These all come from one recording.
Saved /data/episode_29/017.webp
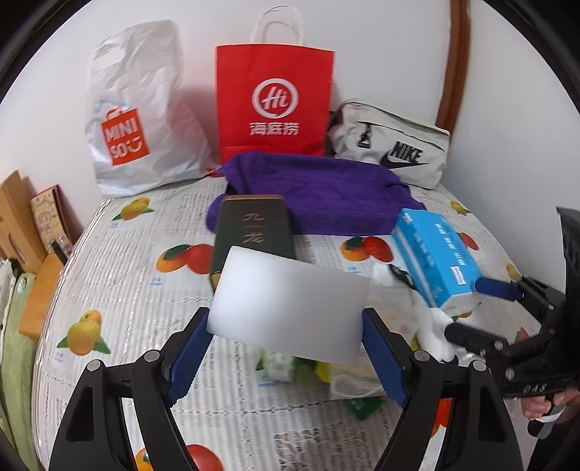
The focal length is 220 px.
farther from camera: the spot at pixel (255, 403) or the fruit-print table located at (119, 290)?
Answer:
the fruit-print table located at (119, 290)
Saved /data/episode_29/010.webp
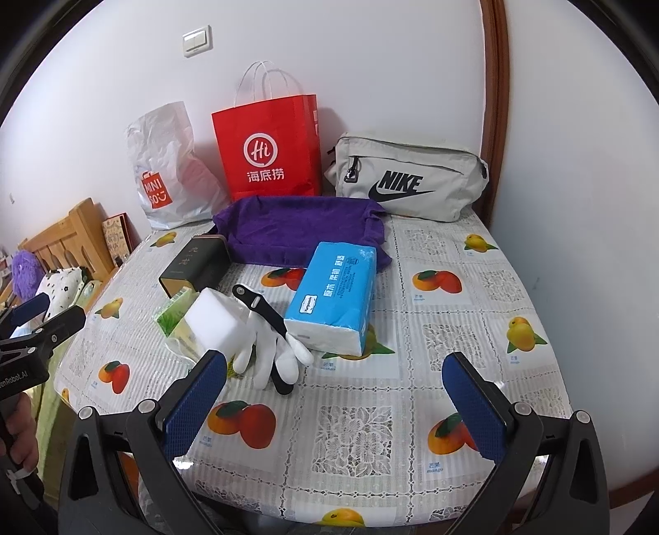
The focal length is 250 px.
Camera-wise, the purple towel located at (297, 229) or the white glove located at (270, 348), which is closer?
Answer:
the white glove
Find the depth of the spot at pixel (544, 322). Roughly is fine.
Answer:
17 in
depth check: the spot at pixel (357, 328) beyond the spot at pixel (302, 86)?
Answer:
nope
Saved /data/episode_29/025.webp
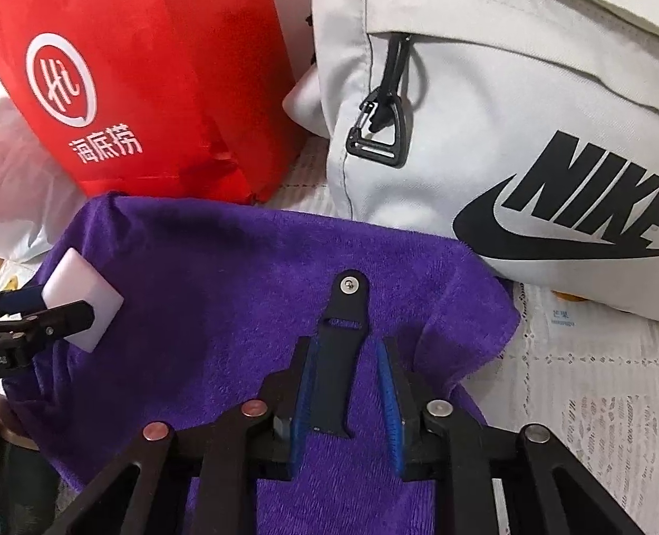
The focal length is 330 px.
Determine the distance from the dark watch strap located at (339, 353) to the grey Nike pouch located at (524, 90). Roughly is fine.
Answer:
6 in
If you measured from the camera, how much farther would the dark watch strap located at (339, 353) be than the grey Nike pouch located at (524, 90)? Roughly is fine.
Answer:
3 in
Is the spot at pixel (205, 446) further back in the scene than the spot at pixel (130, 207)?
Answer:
nope
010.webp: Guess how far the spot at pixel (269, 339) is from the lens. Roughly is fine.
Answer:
12 in
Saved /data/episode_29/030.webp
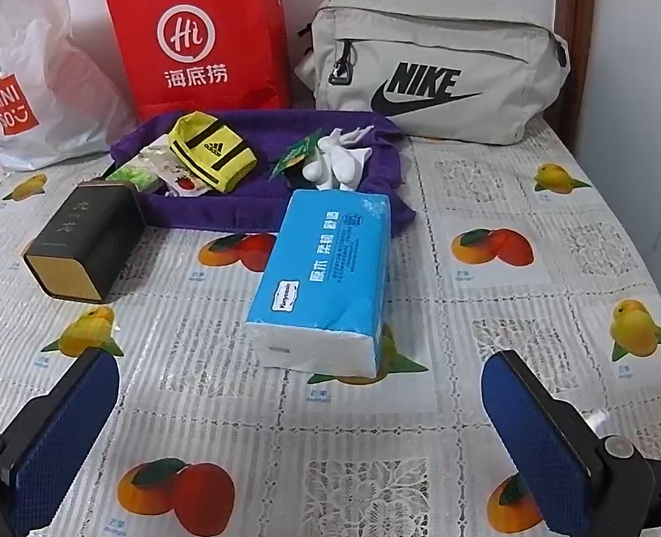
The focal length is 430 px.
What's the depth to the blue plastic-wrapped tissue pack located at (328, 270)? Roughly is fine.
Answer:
12 in
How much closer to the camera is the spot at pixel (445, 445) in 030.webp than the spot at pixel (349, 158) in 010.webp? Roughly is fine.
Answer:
11 in
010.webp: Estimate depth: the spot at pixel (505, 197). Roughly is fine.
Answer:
23 in
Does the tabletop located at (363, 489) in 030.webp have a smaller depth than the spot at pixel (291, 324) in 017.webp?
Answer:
nope
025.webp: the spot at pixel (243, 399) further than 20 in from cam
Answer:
nope
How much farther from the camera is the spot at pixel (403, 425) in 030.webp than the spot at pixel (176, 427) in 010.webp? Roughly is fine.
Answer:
9 in
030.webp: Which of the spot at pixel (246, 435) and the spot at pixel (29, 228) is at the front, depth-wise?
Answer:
the spot at pixel (246, 435)
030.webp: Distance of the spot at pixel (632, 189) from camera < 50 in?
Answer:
yep
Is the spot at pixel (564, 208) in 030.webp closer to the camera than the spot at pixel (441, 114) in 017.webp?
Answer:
yep
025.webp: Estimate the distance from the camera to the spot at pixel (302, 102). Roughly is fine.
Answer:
7 in
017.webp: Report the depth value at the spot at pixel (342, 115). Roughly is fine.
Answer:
17 in
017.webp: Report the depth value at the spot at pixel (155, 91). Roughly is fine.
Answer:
9 in
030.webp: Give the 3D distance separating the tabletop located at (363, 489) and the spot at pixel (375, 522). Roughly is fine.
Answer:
1 in
